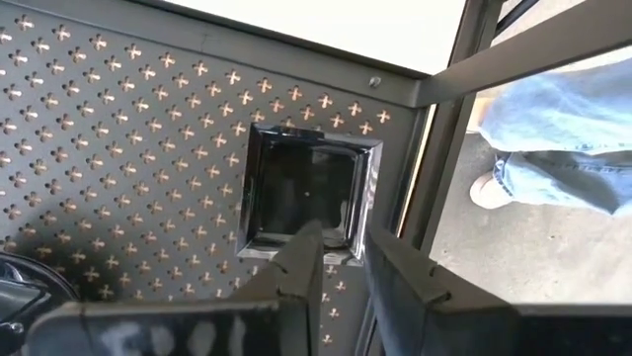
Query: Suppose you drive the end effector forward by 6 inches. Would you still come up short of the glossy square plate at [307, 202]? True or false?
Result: False
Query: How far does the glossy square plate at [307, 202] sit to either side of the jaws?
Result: Left 0.6 inches
